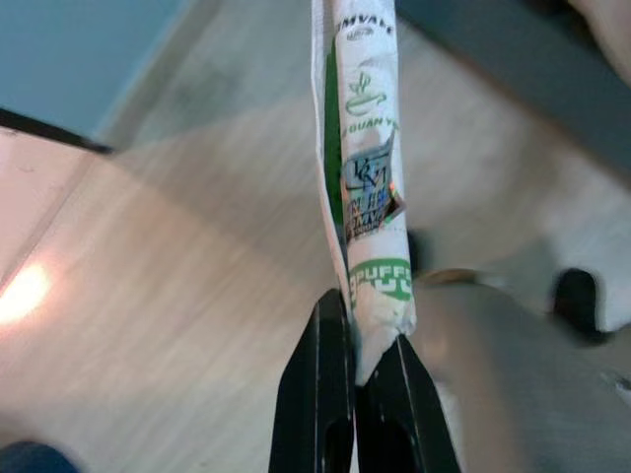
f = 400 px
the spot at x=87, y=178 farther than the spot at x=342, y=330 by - 60.2 centimetres
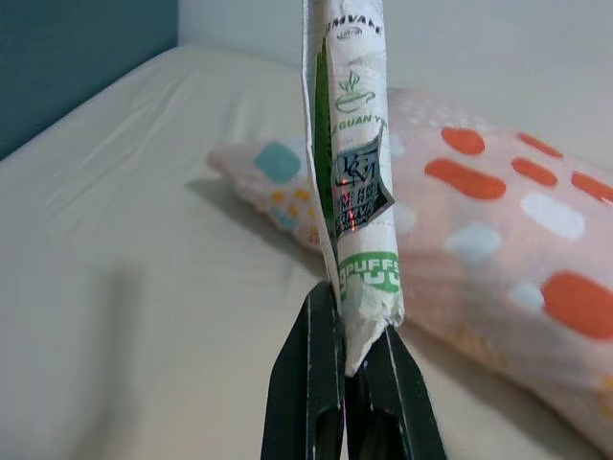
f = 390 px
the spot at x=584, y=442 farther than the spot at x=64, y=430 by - 6.5 centimetres
